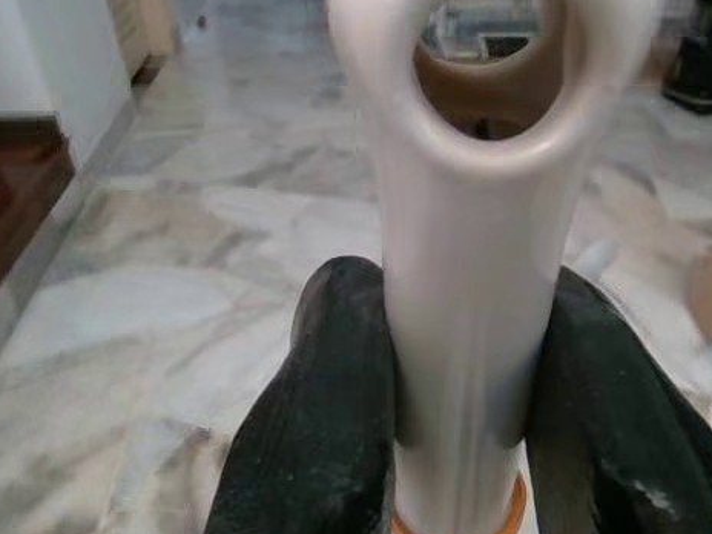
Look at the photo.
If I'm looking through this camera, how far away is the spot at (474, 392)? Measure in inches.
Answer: The camera's distance to the spot at (474, 392) comes out to 3.0 inches.
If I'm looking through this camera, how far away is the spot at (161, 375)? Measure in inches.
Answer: The camera's distance to the spot at (161, 375) comes out to 45.5 inches.
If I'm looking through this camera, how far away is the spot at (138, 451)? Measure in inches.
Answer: The camera's distance to the spot at (138, 451) comes out to 40.2 inches.
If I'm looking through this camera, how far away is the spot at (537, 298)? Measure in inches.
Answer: The camera's distance to the spot at (537, 298) comes out to 2.8 inches.
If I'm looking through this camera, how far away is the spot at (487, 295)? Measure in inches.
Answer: The camera's distance to the spot at (487, 295) comes out to 2.6 inches.
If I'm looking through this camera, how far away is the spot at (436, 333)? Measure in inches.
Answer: The camera's distance to the spot at (436, 333) comes out to 2.8 inches.
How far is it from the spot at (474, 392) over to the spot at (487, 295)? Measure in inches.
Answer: The estimated distance from the spot at (487, 295) to the spot at (474, 392) is 0.6 inches.
